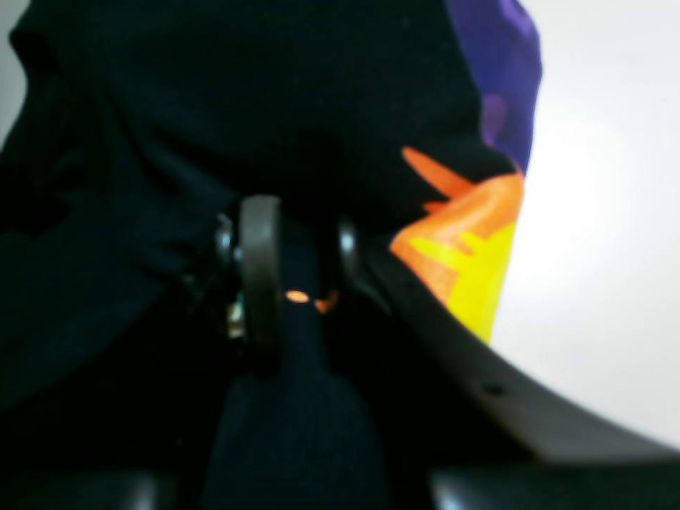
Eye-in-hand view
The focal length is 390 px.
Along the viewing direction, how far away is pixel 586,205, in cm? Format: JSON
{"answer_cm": 16.4}

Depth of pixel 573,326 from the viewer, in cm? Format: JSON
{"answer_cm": 15.9}

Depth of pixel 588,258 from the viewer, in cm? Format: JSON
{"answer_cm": 16.1}

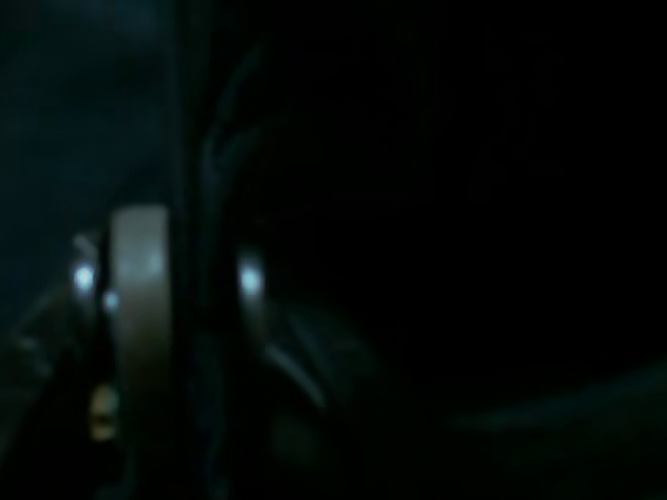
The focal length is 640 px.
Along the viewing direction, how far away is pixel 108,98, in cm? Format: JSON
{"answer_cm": 17.4}

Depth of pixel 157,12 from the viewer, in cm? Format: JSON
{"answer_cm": 17.7}

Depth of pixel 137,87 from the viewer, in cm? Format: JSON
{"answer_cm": 17.5}

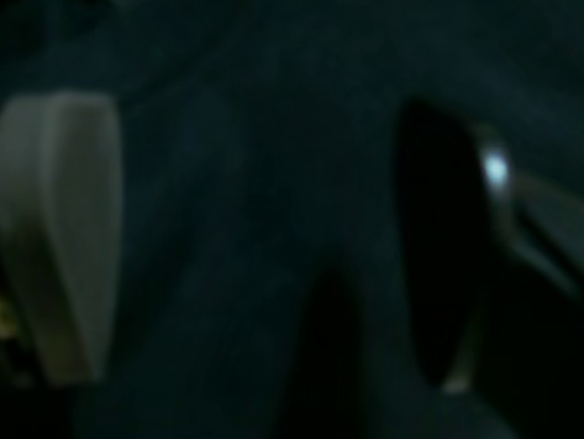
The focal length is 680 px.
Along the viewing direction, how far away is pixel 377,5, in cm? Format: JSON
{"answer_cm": 18.2}

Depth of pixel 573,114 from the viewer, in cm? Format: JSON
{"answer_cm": 18.0}

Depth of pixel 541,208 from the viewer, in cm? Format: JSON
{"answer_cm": 8.7}

